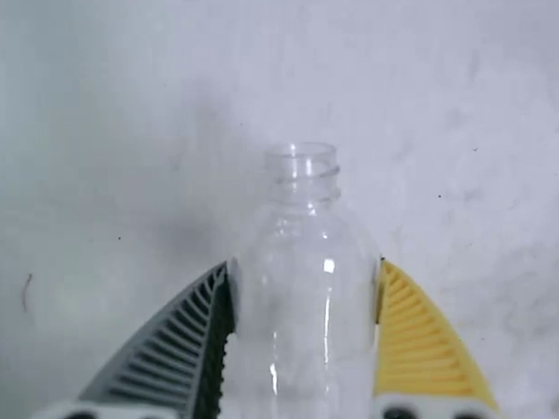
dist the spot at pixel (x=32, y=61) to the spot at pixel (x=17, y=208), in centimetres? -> Estimated: 6.4 centimetres.
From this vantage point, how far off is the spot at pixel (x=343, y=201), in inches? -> 6.8 inches.
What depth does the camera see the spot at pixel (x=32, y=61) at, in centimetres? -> 18.2 centimetres, roughly.
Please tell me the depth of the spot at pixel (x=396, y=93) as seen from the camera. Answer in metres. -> The depth is 0.174 metres.
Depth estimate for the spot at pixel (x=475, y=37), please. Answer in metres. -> I'd estimate 0.173 metres.
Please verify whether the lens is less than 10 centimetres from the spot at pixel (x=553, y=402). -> No.
